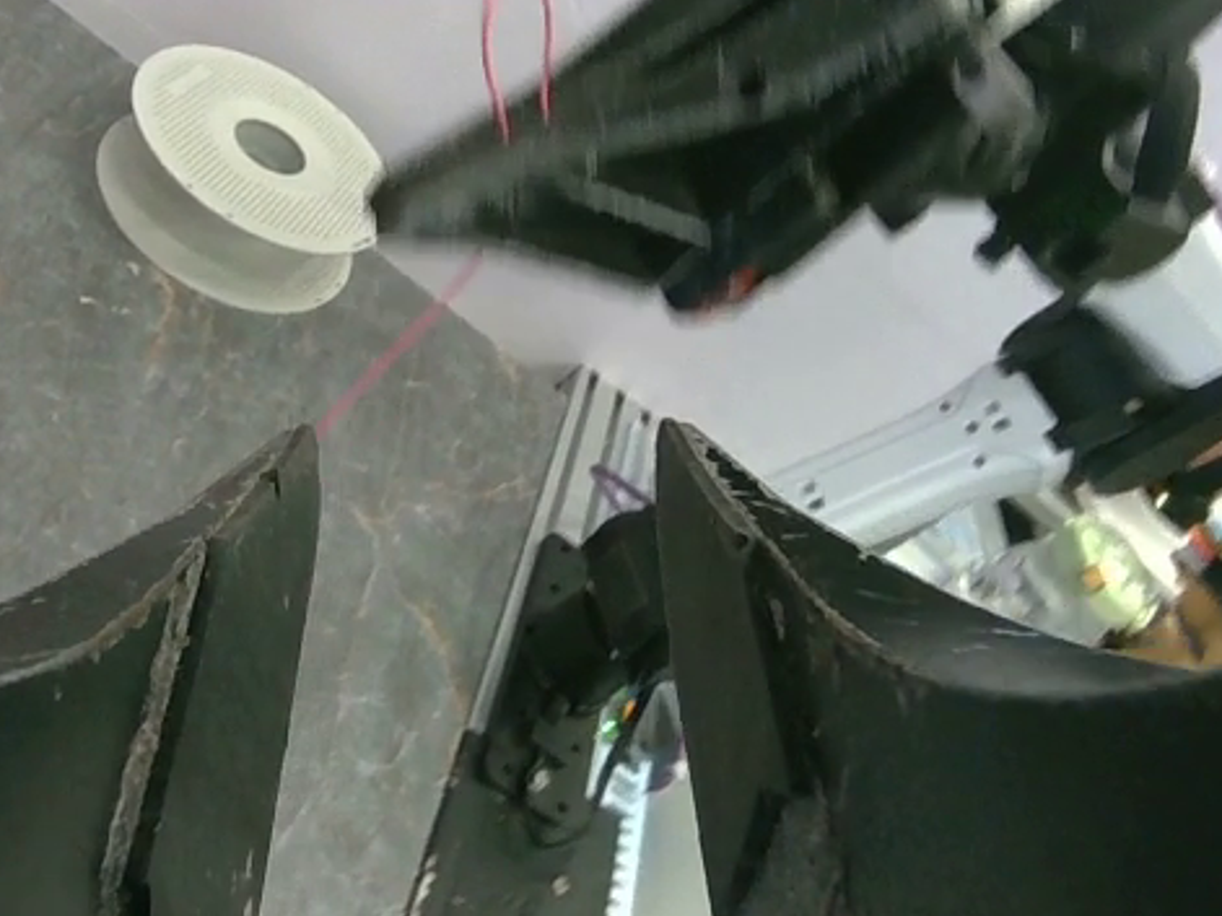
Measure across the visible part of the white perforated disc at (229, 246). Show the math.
Physical span ≈ 17.9 cm
Opposite edges: (97, 163), (320, 304)
Span in pixels = √((320 − 97)² + (304 − 163)²) = 264 px
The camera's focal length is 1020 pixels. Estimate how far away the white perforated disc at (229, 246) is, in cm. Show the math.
Distance from the camera = focal length × physical span ÷ span in pixels = 1020 × 17.9 ÷ 264 = 69.2 cm
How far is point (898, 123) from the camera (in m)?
0.224
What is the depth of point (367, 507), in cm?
64.2
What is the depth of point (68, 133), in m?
0.695
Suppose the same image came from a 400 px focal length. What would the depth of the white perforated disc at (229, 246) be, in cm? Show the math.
Distance from the camera = focal length × physical span ÷ span in pixels = 400 × 17.9 ÷ 264 = 27.1 cm
